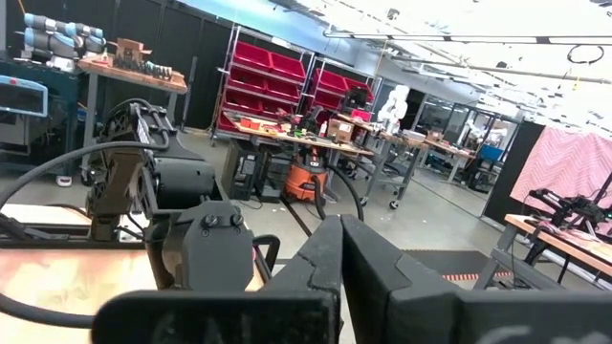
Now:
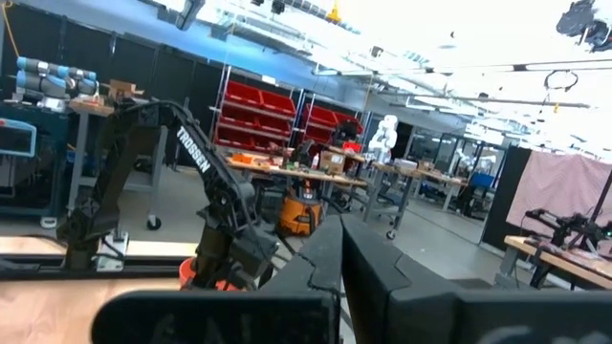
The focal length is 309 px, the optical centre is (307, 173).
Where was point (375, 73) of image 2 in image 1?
[390, 37]
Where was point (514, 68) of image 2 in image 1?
[537, 40]
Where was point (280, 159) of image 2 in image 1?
[288, 125]
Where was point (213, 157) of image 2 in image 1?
moved
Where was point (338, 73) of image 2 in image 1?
[351, 35]
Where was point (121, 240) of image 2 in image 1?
[139, 212]
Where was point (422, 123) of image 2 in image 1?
[434, 91]
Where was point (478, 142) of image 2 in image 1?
[491, 114]
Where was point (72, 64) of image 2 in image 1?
[78, 20]
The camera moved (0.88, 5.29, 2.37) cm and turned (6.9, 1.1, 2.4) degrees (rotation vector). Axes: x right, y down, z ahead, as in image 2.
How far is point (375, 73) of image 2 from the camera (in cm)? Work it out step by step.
In image 1: (390, 37)
Lens distortion: small
Without the rotation = (390, 37) rotated by (-6.9, -1.1, -2.4) degrees = (375, 77)
Shift in y = 77 - 73 = 4 px, too small to triangulate
Depth by eye: about 515.7 cm
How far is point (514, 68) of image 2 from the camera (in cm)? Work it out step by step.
In image 1: (537, 40)
Lens distortion: small
Without the rotation = (537, 40) rotated by (-6.9, -1.1, -2.4) degrees = (513, 75)
Shift in y = 75 - 68 = 7 px, too small to triangulate
Depth by eye: about 322.5 cm
